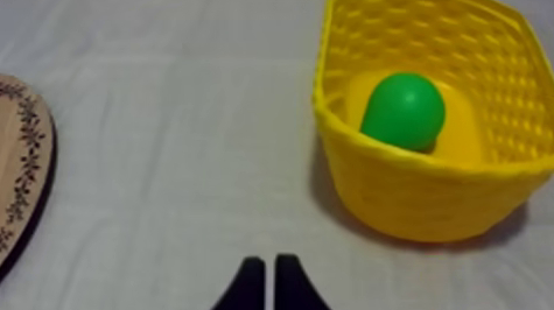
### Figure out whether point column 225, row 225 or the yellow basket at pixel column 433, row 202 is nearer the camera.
The yellow basket at pixel column 433, row 202

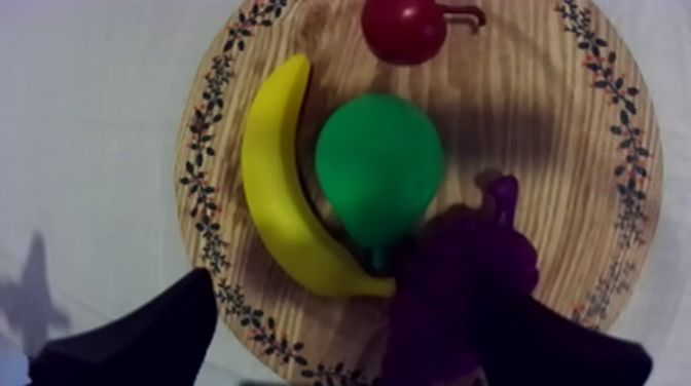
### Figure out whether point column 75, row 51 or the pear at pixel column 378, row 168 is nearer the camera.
The pear at pixel column 378, row 168

